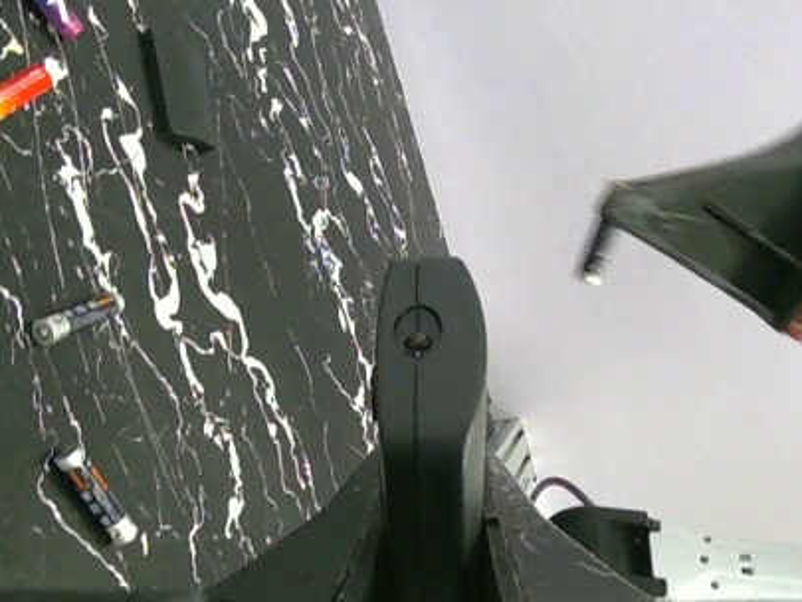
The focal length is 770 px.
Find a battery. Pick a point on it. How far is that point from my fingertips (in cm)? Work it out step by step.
Where the fingertips would meet: pixel (434, 472), depth ≈ 14.9 cm
Battery: pixel (88, 478), depth ≈ 28.6 cm
Ahead = object depth − fingertip depth = 28.6 − 14.9 = 13.7 cm
Right of the fingertips ≈ -13.1 cm
Down from the fingertips ≈ 2.0 cm
Straight-line distance = √(ahead² + right² + down²) = √(13.7² + (-13.1)² + 2.0²) = 19.1 cm
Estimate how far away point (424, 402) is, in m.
0.091
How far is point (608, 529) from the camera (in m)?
0.534
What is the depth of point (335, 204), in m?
0.550
